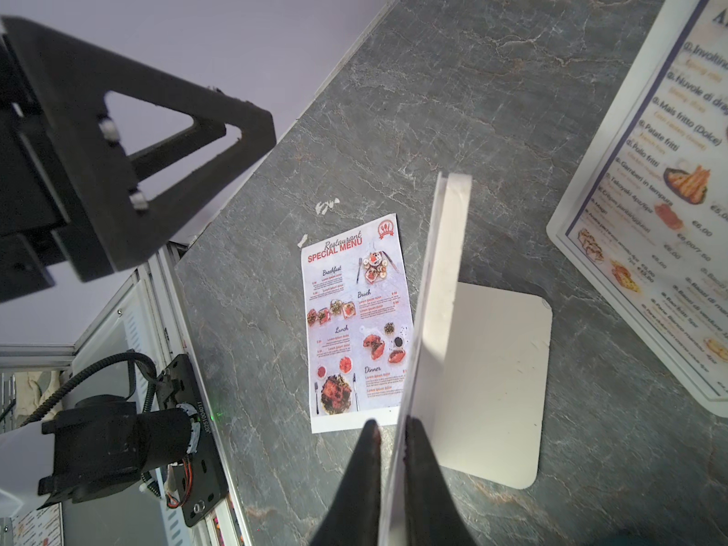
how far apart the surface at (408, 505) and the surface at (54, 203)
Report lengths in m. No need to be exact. approximately 0.12 metres
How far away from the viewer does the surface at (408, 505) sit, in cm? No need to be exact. approximately 7 centimetres
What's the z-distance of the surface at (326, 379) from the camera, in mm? approximately 354 millimetres
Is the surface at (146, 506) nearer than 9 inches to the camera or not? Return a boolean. false
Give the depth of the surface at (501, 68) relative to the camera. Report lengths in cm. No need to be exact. approximately 32 centimetres
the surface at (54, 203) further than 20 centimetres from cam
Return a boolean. false
